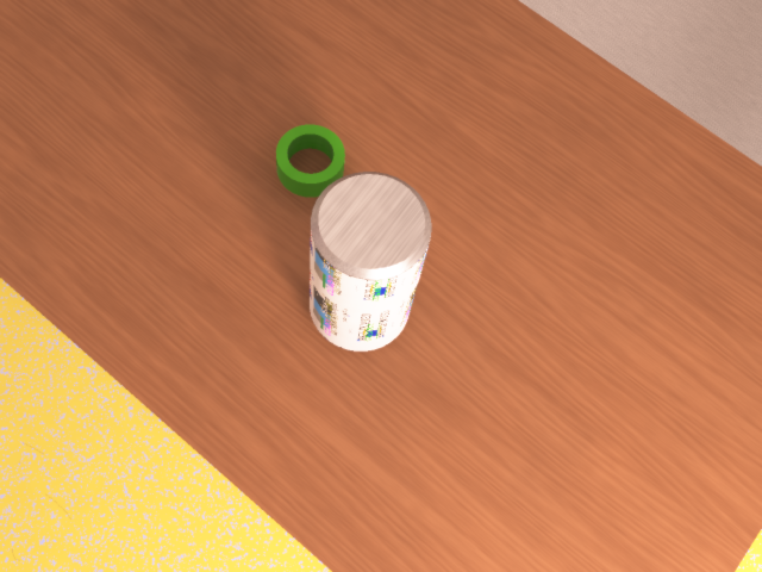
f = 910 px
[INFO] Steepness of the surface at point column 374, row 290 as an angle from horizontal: 90°
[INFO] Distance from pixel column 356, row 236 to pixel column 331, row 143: 16.1 centimetres
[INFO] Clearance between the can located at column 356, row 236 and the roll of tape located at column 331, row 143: 5.4 centimetres
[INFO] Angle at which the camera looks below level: 66°
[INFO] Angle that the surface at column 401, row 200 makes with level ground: 0°
